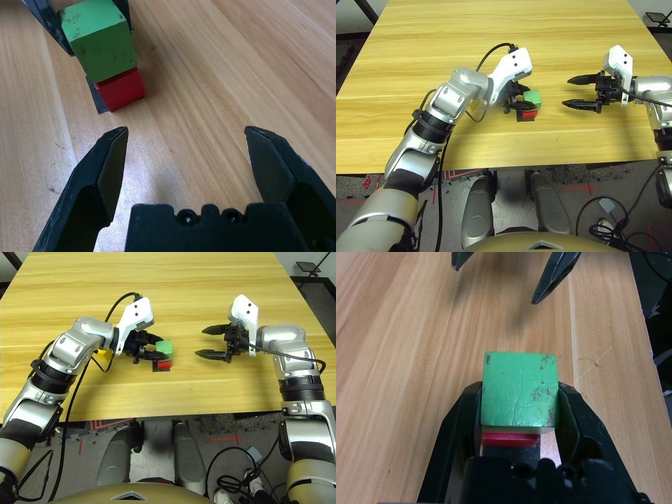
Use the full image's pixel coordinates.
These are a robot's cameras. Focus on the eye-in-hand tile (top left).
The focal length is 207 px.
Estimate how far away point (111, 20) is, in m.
0.14
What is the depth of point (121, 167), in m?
0.11
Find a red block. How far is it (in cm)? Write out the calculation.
Location: (120, 88)
Endpoints: (102, 98), (142, 82)
Size in pixels = √((142 − 102)² + (98 − 82)²) = 43 px
True size ≈ 3.9 cm
Depth = focal length × true size ÷ size in pixels = 207 × 3.9 ÷ 43 = 18.8 cm
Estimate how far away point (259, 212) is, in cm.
6.0
